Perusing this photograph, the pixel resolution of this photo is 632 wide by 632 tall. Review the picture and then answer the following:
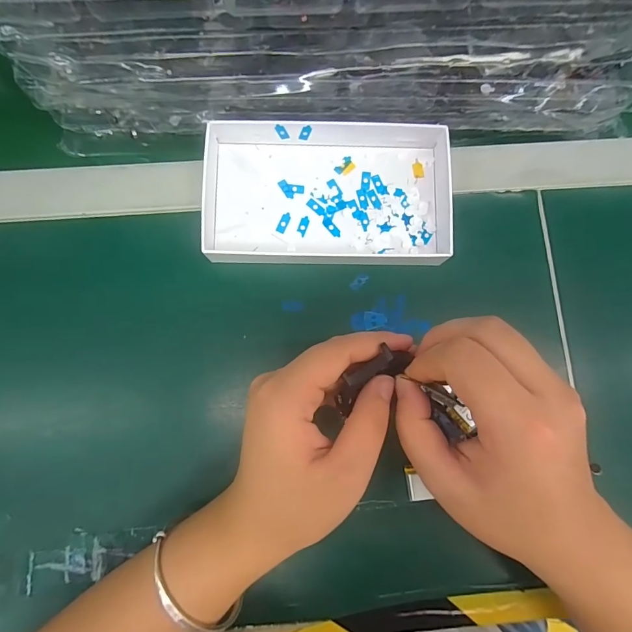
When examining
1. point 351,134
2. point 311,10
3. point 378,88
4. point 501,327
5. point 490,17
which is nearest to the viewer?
point 501,327

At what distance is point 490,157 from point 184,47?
0.774ft

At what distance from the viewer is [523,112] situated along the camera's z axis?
29.0cm

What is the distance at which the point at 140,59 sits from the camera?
24.1cm

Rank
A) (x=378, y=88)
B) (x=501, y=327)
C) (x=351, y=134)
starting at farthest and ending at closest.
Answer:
(x=351, y=134), (x=378, y=88), (x=501, y=327)

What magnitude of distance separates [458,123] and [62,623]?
416mm

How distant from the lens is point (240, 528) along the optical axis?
7.35 inches

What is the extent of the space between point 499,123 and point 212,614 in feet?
1.232

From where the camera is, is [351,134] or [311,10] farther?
[351,134]

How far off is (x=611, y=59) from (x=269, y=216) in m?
0.268

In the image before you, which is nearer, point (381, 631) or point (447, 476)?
point (447, 476)

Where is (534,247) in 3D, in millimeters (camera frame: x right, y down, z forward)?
(169, -53, 297)

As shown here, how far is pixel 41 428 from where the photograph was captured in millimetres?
268

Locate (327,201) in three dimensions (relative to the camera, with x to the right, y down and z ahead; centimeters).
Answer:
(0.9, -8.7, 29.4)

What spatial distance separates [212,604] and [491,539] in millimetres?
141

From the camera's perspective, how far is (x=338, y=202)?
0.293 metres

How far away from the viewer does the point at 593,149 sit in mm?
312

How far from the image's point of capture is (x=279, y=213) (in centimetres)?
29.3

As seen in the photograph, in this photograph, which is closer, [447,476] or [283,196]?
[447,476]

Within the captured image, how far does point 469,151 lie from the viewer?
30.2 centimetres

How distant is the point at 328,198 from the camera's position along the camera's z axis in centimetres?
29.4

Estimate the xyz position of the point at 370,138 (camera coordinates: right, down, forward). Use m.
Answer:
(0.042, -0.139, 0.299)

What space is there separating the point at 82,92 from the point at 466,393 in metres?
0.309
